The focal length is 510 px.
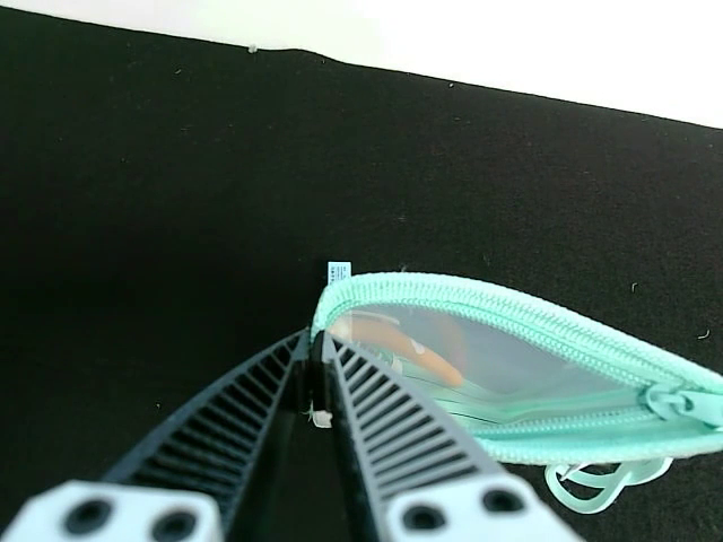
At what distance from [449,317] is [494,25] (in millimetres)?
257

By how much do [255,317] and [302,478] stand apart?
9.0 centimetres

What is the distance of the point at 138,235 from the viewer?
0.301m

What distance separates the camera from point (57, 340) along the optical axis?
0.282m

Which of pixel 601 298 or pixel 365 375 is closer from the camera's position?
pixel 365 375

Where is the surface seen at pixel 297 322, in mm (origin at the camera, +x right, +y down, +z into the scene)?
(-30, 34, 295)

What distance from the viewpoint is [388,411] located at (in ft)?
0.326

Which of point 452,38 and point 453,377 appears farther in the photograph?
point 452,38

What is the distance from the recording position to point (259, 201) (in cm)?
31.3

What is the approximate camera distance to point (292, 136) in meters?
0.326

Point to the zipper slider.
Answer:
[667,401]

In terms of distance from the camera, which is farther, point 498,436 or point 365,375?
point 498,436

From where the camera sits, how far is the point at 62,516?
7.1 cm

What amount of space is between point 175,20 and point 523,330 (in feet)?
0.984

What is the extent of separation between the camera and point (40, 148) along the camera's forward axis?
1.021 ft

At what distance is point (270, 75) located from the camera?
0.335m

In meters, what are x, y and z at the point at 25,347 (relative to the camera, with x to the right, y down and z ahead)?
(-0.177, 0.045, 0.280)

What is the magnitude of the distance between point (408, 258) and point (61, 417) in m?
0.210
